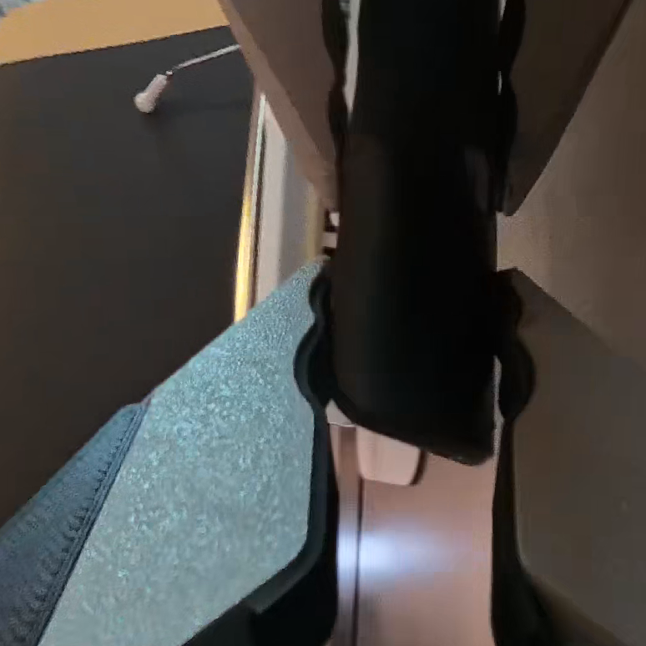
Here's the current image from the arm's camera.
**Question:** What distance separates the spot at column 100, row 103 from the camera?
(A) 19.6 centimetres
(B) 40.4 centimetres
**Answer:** B

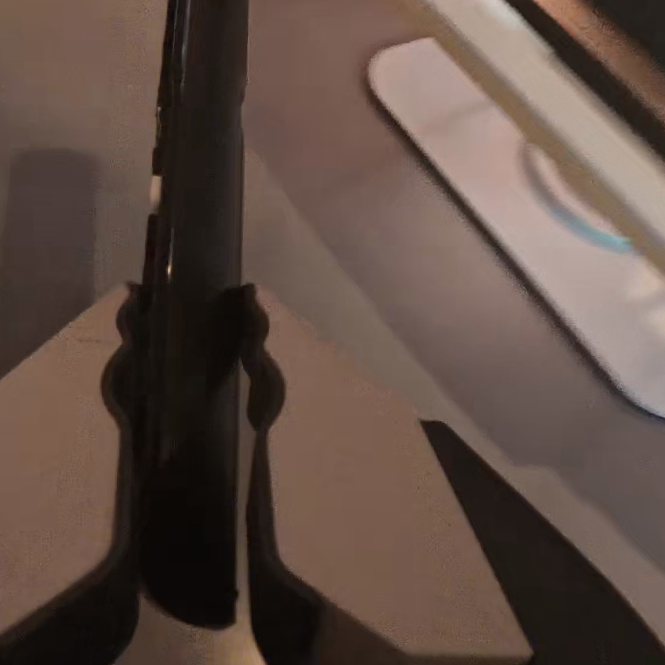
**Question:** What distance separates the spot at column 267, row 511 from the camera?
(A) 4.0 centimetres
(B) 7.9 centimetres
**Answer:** B

